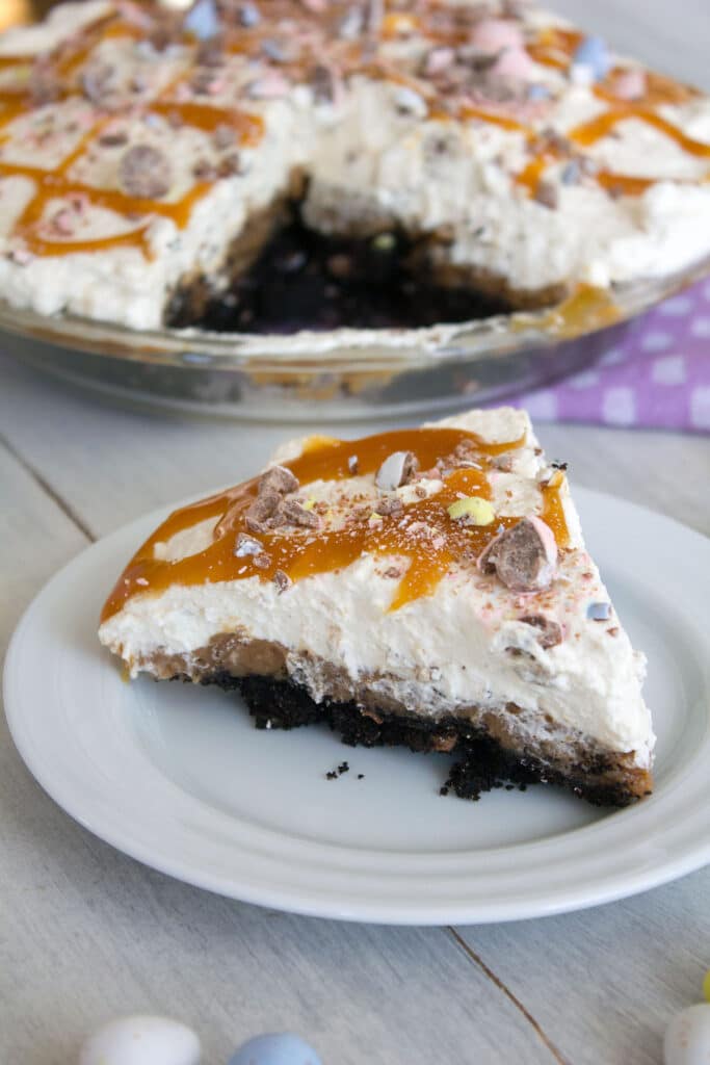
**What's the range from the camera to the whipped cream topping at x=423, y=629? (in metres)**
Maybe 0.400 m.

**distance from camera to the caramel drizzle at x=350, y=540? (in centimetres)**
Maybe 41.2 cm.

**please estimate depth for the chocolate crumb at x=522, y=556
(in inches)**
It's about 15.6 in away.

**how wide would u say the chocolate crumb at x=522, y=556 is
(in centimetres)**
That'd be about 1.4 cm.

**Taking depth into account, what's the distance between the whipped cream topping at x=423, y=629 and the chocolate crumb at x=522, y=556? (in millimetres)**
About 25 mm, straight-line.

